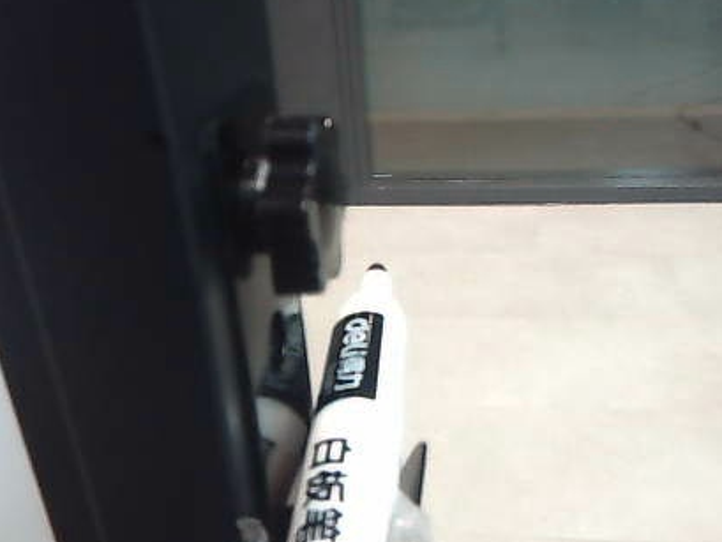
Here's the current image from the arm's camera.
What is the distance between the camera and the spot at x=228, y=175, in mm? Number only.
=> 91
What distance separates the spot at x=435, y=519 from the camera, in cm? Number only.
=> 124.7
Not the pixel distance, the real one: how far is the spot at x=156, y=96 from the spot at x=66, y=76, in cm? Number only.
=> 0.9
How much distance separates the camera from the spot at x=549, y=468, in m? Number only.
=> 1.323
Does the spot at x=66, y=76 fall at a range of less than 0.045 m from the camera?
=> no
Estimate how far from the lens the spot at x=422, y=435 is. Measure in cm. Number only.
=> 142.3
